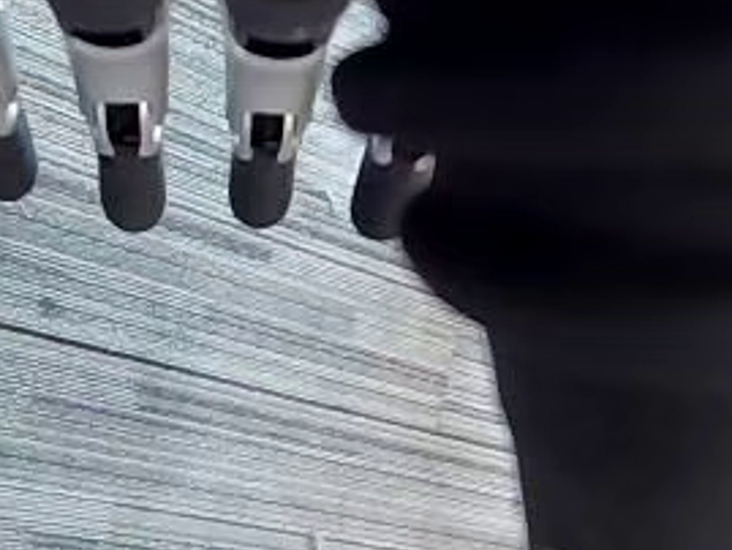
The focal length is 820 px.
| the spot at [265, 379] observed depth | 64.6 cm |
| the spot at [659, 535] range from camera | 6.6 cm |
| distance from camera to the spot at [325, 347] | 68.3 cm |
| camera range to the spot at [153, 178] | 17.1 cm |
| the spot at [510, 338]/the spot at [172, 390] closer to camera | The spot at [510, 338] |
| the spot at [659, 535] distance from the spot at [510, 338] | 1.9 cm |
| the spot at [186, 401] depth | 60.2 cm |
